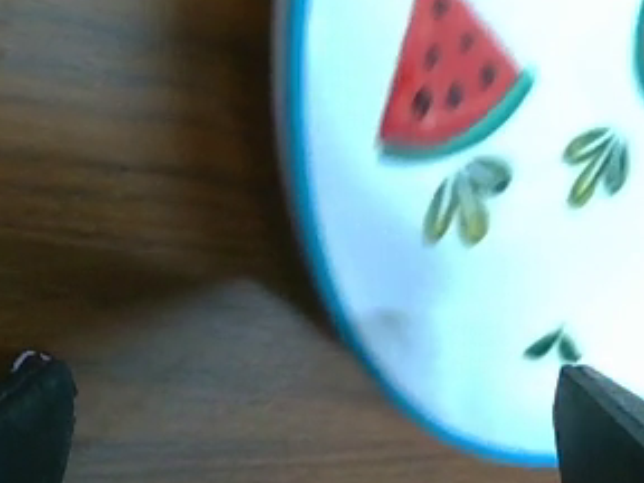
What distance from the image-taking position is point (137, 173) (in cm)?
14.8

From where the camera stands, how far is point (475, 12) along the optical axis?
156 millimetres

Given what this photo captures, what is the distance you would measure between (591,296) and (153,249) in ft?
0.335

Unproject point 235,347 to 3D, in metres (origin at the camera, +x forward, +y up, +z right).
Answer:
(0.170, -0.021, -0.017)

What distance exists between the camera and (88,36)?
13.7cm

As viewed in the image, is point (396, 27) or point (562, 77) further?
point (562, 77)

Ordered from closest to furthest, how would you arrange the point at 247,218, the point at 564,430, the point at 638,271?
the point at 564,430
the point at 247,218
the point at 638,271

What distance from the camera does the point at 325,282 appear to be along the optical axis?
159 millimetres

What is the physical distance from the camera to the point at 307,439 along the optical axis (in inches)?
7.32

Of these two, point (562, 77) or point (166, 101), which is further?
point (562, 77)

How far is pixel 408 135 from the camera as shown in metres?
0.157

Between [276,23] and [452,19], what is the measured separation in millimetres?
34

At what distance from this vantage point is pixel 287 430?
0.599ft

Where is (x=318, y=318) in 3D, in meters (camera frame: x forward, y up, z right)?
(0.176, -0.016, -0.001)

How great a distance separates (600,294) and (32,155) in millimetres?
128

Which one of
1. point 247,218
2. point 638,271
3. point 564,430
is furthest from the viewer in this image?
point 638,271

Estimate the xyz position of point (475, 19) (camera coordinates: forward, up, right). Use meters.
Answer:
(0.157, 0.040, 0.028)

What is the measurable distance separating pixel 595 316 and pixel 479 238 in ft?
0.148

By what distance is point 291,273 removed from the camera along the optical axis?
17.0 cm

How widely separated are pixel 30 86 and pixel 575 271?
0.396ft

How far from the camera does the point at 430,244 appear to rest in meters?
0.169
